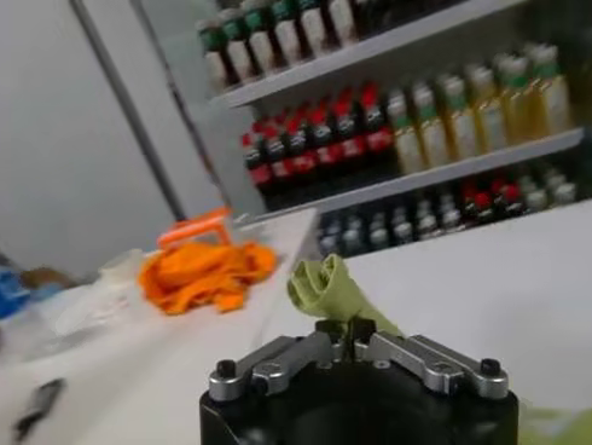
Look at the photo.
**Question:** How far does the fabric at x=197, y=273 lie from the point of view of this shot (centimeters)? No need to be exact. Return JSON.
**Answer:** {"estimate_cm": 70}

